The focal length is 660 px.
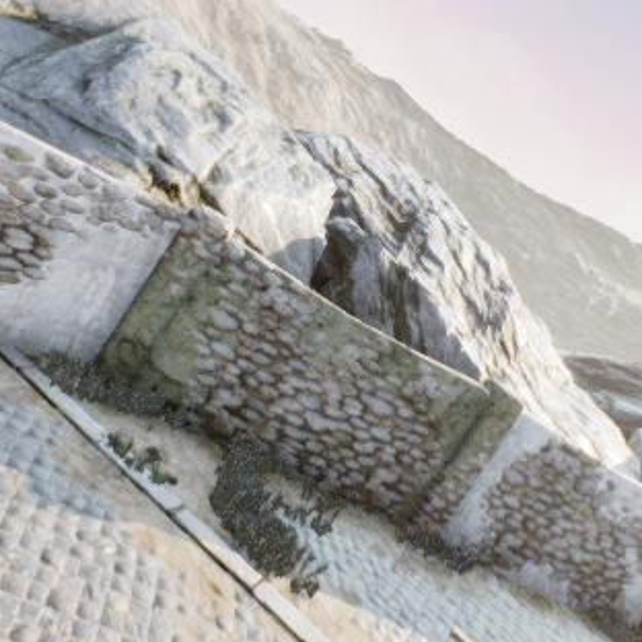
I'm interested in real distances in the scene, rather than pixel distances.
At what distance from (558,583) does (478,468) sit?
3519 millimetres

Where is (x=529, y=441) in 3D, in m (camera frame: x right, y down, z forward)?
(4.09, 2.25, 12.75)

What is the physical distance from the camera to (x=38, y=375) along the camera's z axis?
1029 cm

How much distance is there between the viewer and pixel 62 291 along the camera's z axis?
1050 centimetres

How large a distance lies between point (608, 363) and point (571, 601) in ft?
73.9

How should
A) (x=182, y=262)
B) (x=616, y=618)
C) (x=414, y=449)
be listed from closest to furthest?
(x=182, y=262) < (x=414, y=449) < (x=616, y=618)

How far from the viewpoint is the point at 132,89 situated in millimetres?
12131

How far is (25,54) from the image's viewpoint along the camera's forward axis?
11.9m

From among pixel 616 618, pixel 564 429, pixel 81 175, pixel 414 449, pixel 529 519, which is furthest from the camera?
pixel 564 429

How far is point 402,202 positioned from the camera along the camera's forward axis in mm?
21683

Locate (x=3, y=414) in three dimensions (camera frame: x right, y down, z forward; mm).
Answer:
(-3954, 1093, 9136)

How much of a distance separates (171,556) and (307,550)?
8.14ft

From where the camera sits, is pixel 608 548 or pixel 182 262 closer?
pixel 182 262

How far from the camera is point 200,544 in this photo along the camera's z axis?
356 inches

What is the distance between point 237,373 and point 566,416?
13248 mm

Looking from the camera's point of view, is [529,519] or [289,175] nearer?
[529,519]

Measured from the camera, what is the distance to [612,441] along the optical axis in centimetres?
2170

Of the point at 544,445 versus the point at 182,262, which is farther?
the point at 544,445

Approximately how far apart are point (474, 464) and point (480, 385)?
146cm

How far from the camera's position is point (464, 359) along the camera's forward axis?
570 inches

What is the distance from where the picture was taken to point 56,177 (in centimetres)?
972

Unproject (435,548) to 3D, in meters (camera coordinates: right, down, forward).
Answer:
(2.21, 4.13, 12.78)

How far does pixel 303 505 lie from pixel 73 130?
7.25 metres
